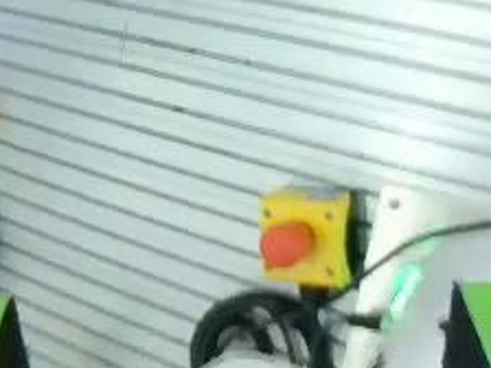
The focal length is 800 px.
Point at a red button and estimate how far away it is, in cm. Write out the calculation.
Pixel: (290, 242)
Edges: (261, 253), (315, 235)
Apparent size = √((315 - 261)² + (253 - 235)²) = 57 px
Real size ≈ 4.7 cm
Distance from the camera = focal length · real size / apparent size = 800 · 4.7 / 57 = 66.0 cm
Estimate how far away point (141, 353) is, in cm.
83.4
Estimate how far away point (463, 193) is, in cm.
66.7
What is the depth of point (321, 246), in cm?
66.6
